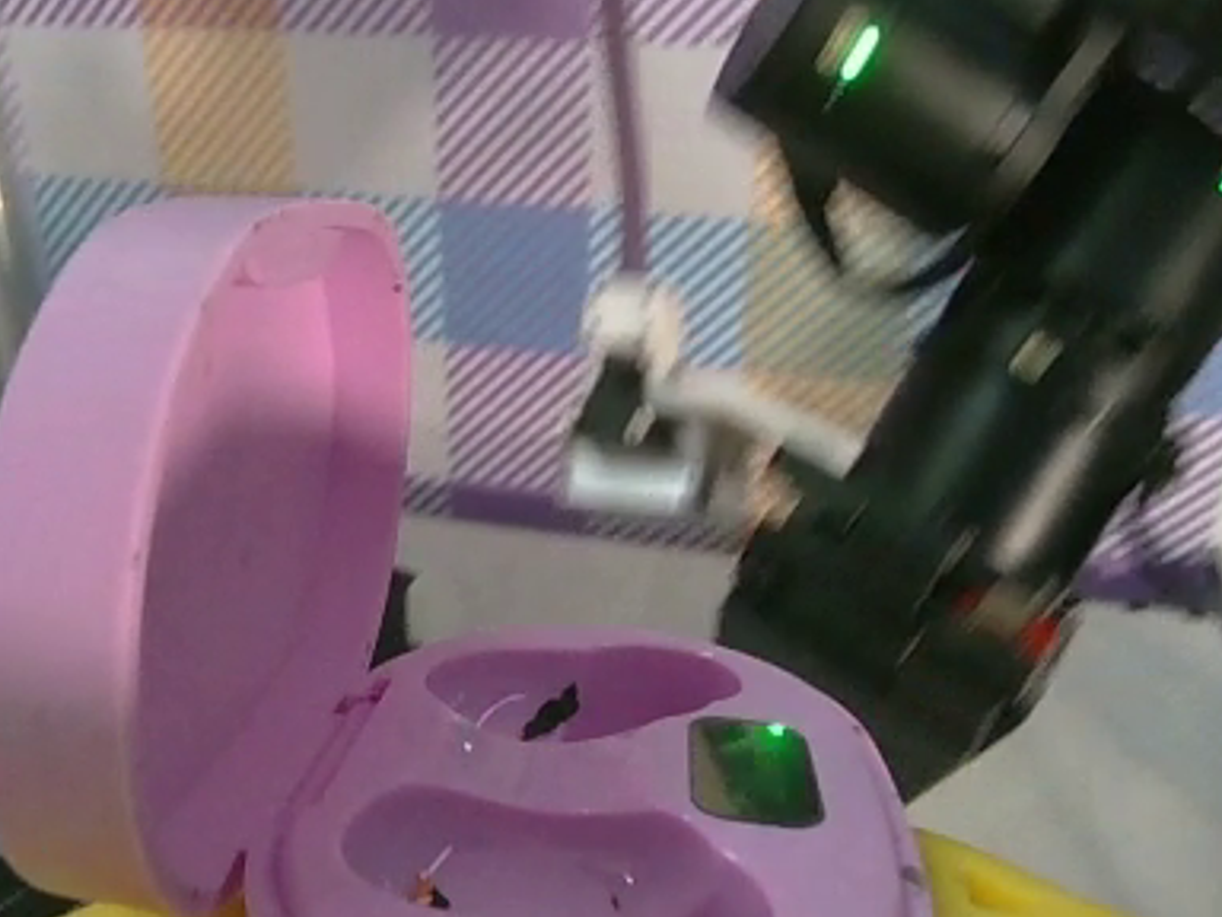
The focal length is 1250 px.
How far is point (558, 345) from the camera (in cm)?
73.1
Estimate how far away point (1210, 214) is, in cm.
25.9
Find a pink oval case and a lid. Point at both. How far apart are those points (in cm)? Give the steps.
Pink oval case: pixel (583, 889), depth ≈ 6.8 cm
Lid: pixel (189, 511), depth ≈ 7.4 cm
Offset in the image plane ≈ 3.1 cm
Depth offset = 7.4 - 6.8 = 0.6 cm
Straight-line distance = √(offset in the image plane² + depth offset²) = √(3.1² + 0.6²) = 3.2 cm
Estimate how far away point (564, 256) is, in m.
0.708
